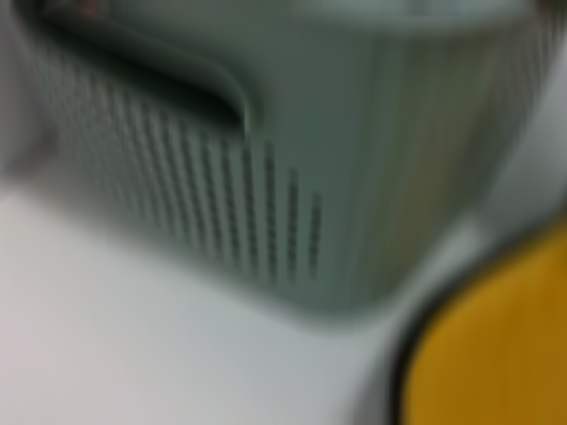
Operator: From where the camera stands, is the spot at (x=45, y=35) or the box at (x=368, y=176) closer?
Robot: the box at (x=368, y=176)
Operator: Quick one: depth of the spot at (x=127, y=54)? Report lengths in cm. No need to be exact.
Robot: 23 cm
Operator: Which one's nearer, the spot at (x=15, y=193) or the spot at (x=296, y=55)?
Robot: the spot at (x=296, y=55)
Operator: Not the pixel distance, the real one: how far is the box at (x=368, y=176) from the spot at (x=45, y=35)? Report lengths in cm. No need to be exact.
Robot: 15 cm
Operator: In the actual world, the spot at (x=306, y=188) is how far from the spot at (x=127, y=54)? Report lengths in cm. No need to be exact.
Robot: 9 cm
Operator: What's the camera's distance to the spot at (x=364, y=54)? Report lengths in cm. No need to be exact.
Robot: 16 cm
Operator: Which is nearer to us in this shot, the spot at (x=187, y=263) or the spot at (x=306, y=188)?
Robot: the spot at (x=306, y=188)
